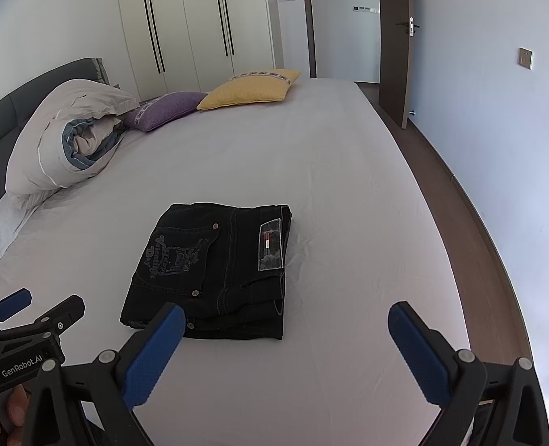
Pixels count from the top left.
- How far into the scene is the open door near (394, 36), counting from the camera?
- 1687 millimeters
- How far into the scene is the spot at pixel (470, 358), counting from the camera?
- 57 millimeters
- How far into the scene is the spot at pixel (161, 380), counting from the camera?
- 250 millimeters
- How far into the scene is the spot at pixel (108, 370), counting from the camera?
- 57 millimeters
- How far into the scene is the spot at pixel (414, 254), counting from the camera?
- 346 millimeters
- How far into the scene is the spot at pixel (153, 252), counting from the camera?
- 373 millimeters
